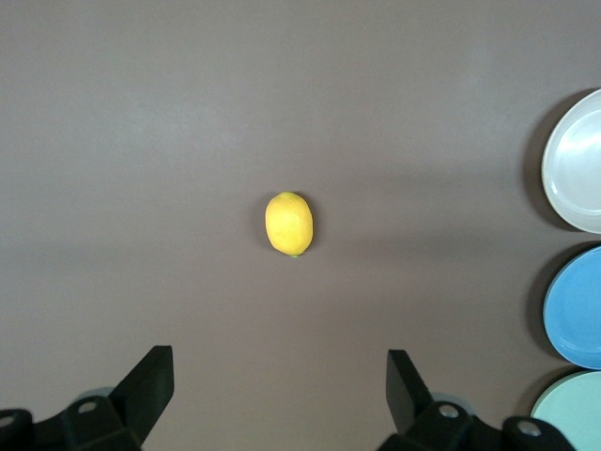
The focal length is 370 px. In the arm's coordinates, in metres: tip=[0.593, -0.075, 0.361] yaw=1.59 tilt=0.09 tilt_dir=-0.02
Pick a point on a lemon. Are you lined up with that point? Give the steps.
Lemon: pixel (288, 218)
Where the gripper would land: (296, 236)
Error right in the picture ≈ -0.009 m
Error up in the picture ≈ 0.023 m
Picture right, in the arm's axes = (cos(yaw), sin(yaw)) = (cos(1.59), sin(1.59)) = (-0.019, 1.000)
Picture up, in the arm's axes = (-sin(yaw), cos(yaw)) = (-1.000, -0.019)
Move = error right * picture right + error up * picture up = -0.009 * (-0.019, 1.000) + 0.023 * (-1.000, -0.019) = (-0.023, -0.009) m
New position = tip + move = (0.593, -0.075) + (-0.023, -0.009) = (0.570, -0.084) m
Distance to move = sqrt((-0.023)^2 + (-0.009)^2) = 0.025 m
Lined up (within 0.02 m)? 0.025 >= 0.02, so no
